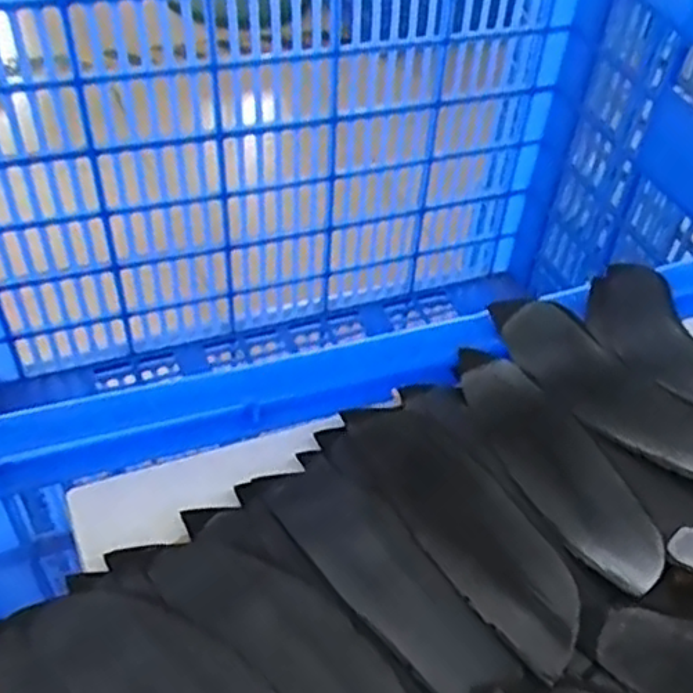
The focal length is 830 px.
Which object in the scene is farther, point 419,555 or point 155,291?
point 155,291

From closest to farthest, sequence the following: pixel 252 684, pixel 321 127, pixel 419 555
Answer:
pixel 252 684 → pixel 419 555 → pixel 321 127

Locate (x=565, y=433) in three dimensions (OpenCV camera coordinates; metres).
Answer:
(0.102, 0.041, 0.376)

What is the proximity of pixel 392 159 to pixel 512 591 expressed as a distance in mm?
655

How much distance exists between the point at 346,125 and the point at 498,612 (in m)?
0.631

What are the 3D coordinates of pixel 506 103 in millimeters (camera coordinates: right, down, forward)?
(173, -255, 915)

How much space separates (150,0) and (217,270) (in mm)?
272

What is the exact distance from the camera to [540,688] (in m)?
0.286

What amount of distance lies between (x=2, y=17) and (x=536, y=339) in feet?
1.638

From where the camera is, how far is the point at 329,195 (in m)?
0.896

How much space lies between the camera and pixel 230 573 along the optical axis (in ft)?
1.048

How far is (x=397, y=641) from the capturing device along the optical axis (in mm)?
298

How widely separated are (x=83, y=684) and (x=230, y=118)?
612 millimetres

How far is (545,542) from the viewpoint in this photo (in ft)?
1.092

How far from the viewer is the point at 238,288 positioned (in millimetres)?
929

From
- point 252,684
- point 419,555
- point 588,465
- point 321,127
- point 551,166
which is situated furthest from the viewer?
point 551,166

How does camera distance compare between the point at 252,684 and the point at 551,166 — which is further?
the point at 551,166

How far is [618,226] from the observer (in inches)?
34.63

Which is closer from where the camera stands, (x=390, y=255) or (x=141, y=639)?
(x=141, y=639)

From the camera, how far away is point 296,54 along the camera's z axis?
794 mm

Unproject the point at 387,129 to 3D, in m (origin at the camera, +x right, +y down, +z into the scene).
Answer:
(0.044, -0.216, 0.876)

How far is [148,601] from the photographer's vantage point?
1.022 ft

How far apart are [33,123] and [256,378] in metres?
0.472
